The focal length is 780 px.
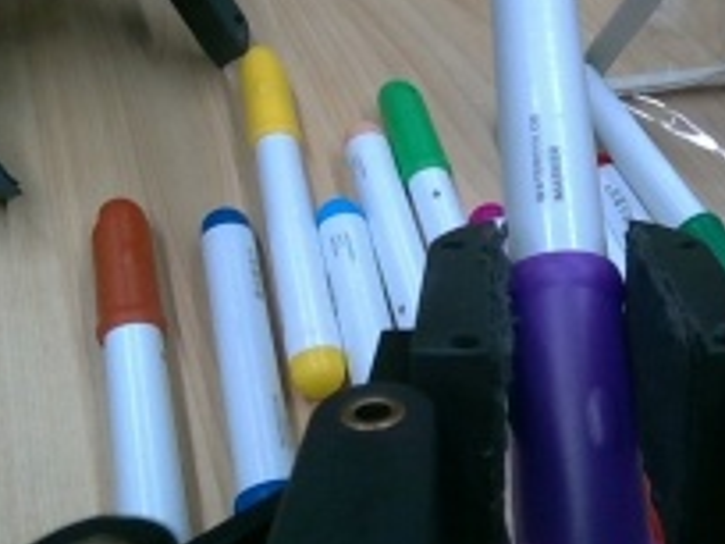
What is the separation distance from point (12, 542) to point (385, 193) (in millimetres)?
132

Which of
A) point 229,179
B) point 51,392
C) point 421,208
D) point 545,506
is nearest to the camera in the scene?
point 545,506

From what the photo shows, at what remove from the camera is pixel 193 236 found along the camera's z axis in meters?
0.25

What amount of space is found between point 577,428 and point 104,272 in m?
0.17

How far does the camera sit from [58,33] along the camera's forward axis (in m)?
0.31

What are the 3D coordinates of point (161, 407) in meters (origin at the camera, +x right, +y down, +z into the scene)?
(-0.049, 0.034, 0.208)

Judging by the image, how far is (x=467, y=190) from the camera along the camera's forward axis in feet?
0.87

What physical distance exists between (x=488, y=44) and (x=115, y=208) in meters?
0.16

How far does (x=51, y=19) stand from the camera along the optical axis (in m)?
0.31

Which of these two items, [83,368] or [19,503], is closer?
[19,503]

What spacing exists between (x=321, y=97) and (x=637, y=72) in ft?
0.43

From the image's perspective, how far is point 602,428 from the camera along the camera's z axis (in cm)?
8.4

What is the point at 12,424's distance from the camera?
21.7 centimetres

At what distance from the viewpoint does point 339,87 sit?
295 mm

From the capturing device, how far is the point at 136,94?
28.8 centimetres

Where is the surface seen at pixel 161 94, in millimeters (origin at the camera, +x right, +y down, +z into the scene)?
(-70, -64, 289)

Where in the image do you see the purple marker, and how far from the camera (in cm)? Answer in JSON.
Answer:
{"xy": [545, 215], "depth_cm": 9.7}

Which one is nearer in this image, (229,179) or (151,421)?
(151,421)
